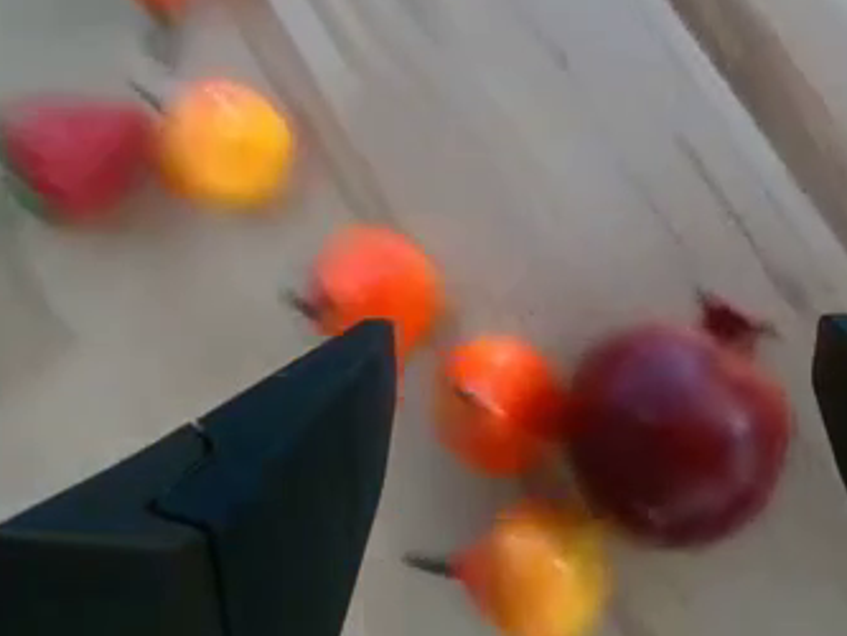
<question>To bring the dark red pomegranate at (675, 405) to the red fruit at (72, 143), is the motion to the right or to the left in the image?</question>
<answer>Left.</answer>
<question>With respect to the picture, does the dark red pomegranate head down or up to reach the red fruit at (72, 143)?</question>
<answer>Up.</answer>
<question>Does the width of the dark red pomegranate fall short of 10 centimetres?</question>
<answer>Yes.</answer>
